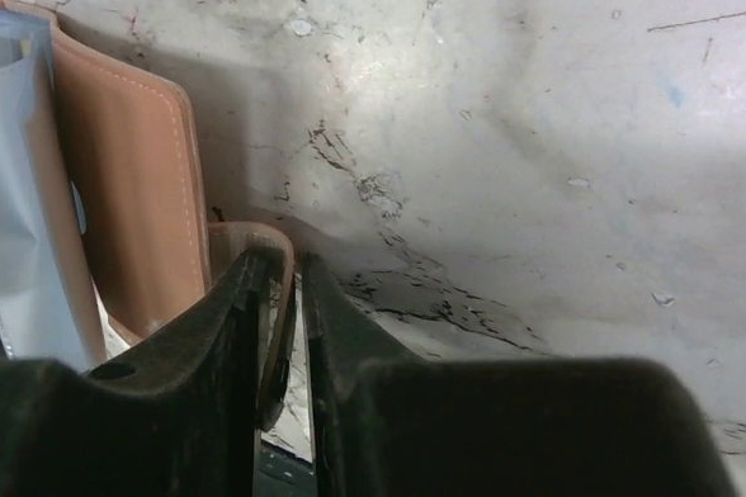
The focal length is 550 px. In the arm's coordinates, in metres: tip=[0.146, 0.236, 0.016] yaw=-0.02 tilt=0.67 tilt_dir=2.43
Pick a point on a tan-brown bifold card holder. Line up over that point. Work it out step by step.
Tan-brown bifold card holder: pixel (70, 148)
Spot straight below the gripper: (285, 265)
Gap right in the picture ≈ -0.064 m
Gap up in the picture ≈ 0.027 m
Picture right, in the arm's axes = (cos(yaw), sin(yaw)) = (cos(-0.02), sin(-0.02)) = (1.000, -0.020)
Picture up, in the arm's axes = (-sin(yaw), cos(yaw)) = (0.020, 1.000)
Move = gap right * picture right + gap up * picture up = -0.064 * (1.000, -0.020) + 0.027 * (0.020, 1.000) = (-0.063, 0.028) m
Goal = tip + move = (0.146, 0.236) + (-0.063, 0.028) = (0.083, 0.264) m
Distance to move = sqrt((-0.063)^2 + 0.028^2) = 0.069 m
Lined up before the move (within 0.02 m)? 0.069 >= 0.02, so no
